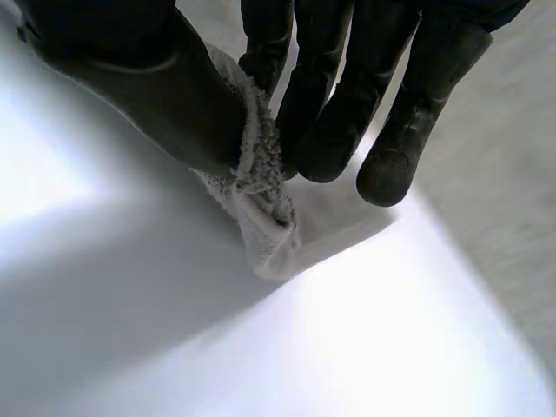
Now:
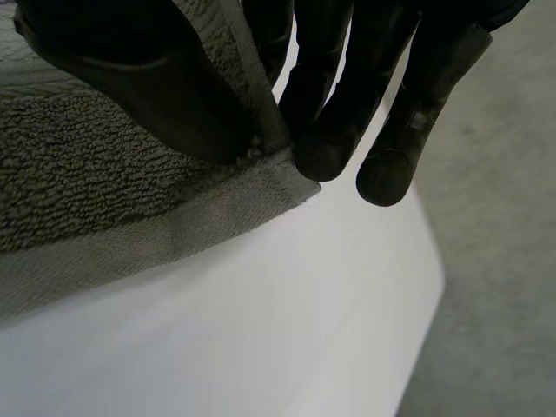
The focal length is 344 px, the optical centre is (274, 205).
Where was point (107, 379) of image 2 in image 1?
out of view
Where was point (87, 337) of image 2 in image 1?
out of view
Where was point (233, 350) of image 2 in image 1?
out of view
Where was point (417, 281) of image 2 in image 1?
[535, 404]
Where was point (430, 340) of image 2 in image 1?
out of view
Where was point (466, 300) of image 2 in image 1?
out of view
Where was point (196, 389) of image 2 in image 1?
out of view
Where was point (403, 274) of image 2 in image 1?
[520, 401]
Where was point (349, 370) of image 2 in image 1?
out of view
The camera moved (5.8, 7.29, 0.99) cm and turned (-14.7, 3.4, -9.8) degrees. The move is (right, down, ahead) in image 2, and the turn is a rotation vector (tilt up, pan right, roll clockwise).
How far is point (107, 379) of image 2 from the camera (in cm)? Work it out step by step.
Same point in image 1: out of view, so can't triangulate
Depth: about 15.7 cm
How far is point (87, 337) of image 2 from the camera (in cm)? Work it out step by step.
Same point in image 1: out of view, so can't triangulate
Depth: about 15.4 cm
